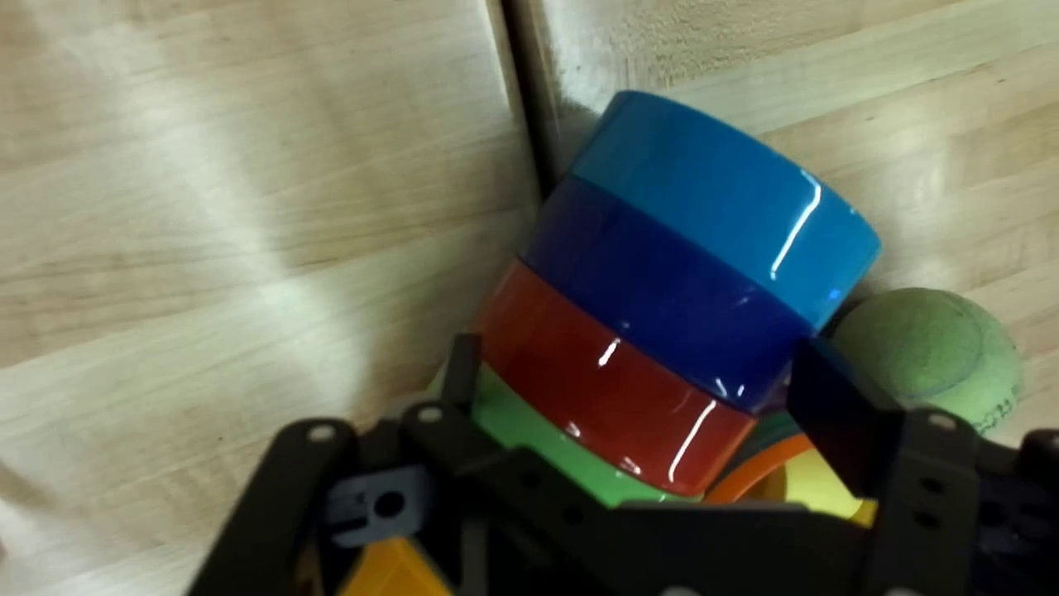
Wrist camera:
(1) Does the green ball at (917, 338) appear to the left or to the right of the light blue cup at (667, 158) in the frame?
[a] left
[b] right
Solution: b
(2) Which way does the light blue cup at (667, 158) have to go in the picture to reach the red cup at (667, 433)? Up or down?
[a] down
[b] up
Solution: a
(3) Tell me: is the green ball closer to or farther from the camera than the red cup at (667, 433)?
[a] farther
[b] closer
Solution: a
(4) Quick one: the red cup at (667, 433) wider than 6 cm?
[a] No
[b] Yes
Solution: a
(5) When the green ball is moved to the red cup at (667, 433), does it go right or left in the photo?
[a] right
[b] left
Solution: b
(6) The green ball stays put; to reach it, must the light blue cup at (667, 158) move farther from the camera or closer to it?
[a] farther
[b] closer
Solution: a
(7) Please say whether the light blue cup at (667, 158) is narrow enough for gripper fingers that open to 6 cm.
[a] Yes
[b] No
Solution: a
